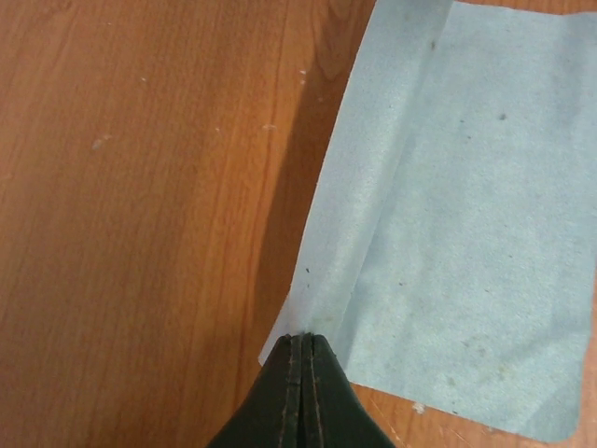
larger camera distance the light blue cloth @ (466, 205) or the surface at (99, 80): The surface at (99, 80).
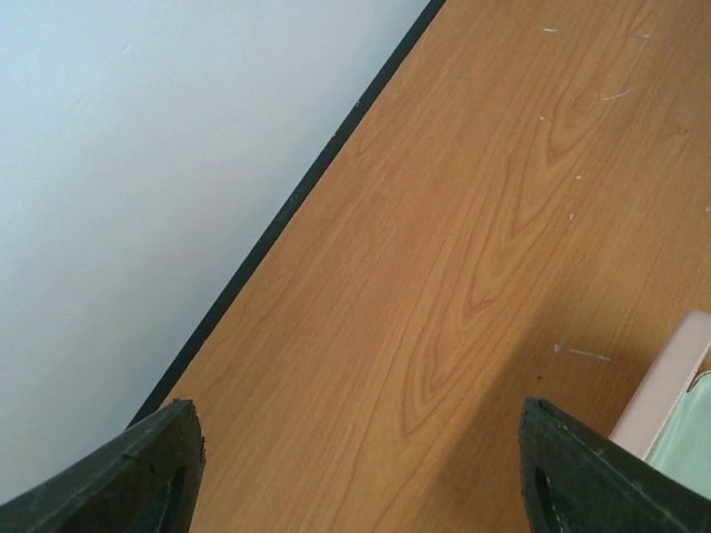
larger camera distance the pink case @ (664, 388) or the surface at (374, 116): The surface at (374, 116).
